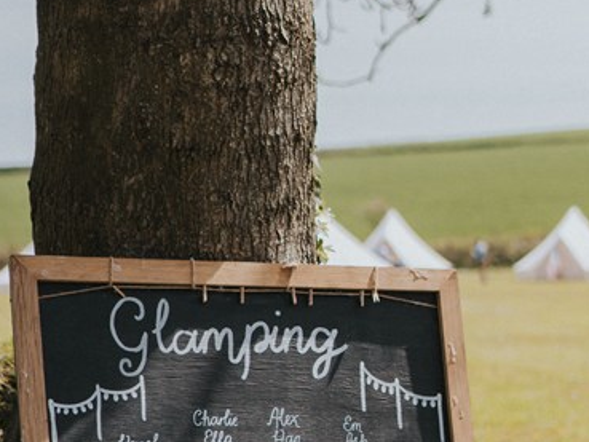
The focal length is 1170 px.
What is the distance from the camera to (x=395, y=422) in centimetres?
308

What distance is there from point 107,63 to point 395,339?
3.59 ft

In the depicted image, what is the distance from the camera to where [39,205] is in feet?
11.3

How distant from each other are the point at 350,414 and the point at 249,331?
0.34m

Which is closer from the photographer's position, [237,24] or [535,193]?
[237,24]

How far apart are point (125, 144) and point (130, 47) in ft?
0.88

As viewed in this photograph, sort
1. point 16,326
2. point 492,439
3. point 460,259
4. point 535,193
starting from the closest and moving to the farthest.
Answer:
point 16,326
point 492,439
point 460,259
point 535,193

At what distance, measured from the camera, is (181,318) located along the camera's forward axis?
2.98m

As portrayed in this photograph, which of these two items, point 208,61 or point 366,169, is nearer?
point 208,61

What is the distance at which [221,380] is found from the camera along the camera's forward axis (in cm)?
297

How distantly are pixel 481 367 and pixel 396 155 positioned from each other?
55.2 meters

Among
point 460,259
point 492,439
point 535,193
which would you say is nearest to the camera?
point 492,439

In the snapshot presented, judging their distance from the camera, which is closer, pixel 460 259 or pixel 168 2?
pixel 168 2

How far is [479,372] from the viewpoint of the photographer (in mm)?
14658

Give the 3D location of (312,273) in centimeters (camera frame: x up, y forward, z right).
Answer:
(-14, 308, 5)

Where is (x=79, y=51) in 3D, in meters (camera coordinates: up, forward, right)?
(0.47, 3.34, -0.60)

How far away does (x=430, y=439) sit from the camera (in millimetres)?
3101

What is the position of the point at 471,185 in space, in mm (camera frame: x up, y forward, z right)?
(1808, 59574, 9078)

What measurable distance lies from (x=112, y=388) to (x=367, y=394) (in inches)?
26.2

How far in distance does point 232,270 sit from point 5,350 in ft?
6.28

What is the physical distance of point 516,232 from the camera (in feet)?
161

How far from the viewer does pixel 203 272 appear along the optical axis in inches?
118

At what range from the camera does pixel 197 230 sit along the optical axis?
3216mm
